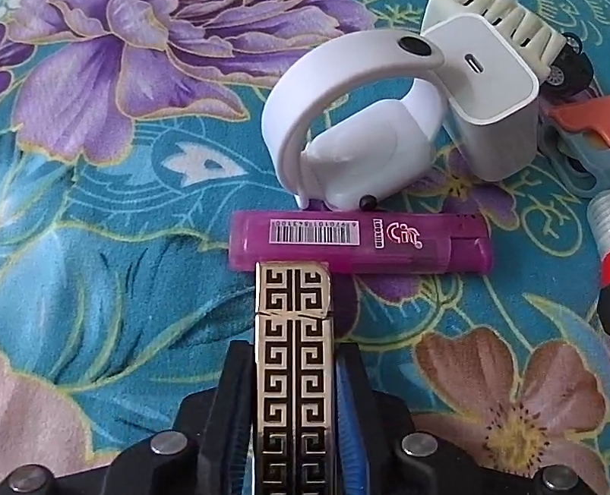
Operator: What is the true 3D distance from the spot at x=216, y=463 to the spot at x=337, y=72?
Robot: Approx. 9.6 cm.
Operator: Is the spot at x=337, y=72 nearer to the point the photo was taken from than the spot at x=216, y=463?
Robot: No.
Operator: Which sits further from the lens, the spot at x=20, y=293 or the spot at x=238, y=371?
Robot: The spot at x=20, y=293.
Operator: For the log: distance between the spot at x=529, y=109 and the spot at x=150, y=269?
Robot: Approx. 12.4 cm.
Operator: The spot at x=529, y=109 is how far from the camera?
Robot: Approx. 12.0 cm.
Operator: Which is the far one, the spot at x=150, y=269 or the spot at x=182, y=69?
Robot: The spot at x=182, y=69.
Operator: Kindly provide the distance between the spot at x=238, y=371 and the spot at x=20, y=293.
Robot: Approx. 8.5 cm.
